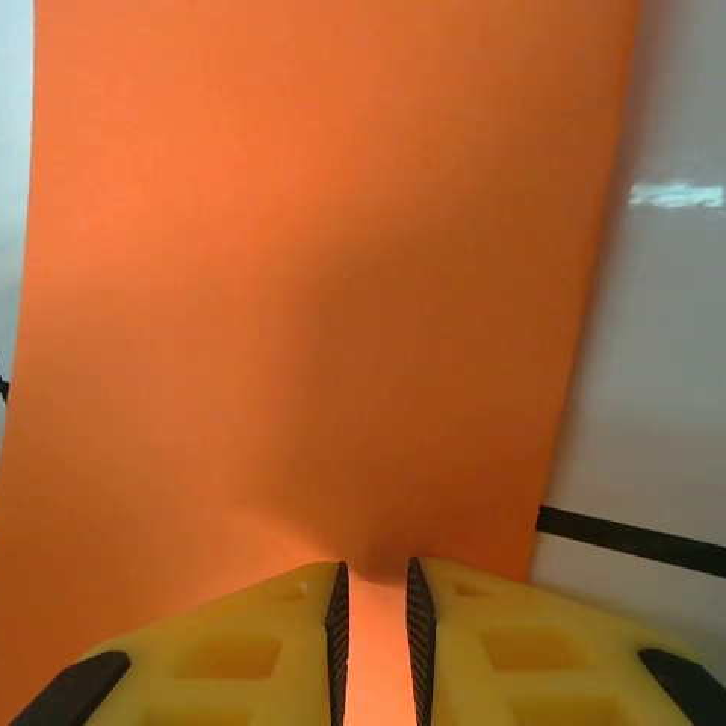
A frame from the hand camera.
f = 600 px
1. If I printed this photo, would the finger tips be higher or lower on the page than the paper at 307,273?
lower
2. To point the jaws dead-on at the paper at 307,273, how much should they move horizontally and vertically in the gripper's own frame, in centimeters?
1.0 centimeters to the left and 4.7 centimeters up
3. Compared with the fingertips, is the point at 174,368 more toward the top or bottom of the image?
top
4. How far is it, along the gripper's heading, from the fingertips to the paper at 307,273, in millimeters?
14 millimeters
